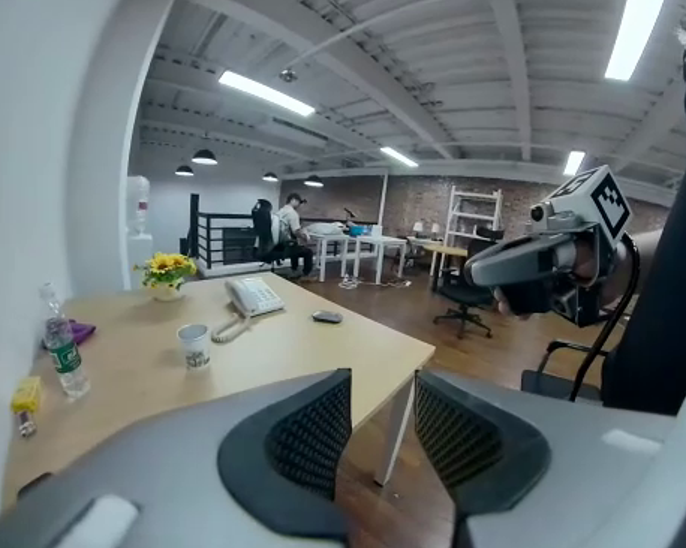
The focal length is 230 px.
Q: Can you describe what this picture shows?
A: A gripper's open jaws face a light wooden desk holding a phone, yellow flowers, a bottle and other small items, in an open office where a person sits in the background.
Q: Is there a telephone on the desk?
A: Yes, a white corded one.
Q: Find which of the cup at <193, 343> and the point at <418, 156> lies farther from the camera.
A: The point at <418, 156>.
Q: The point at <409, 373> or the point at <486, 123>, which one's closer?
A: The point at <409, 373>.
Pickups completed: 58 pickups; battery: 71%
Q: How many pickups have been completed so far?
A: 58 pickups.
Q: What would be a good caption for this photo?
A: A gripper's view of a desk in a loft-style office.
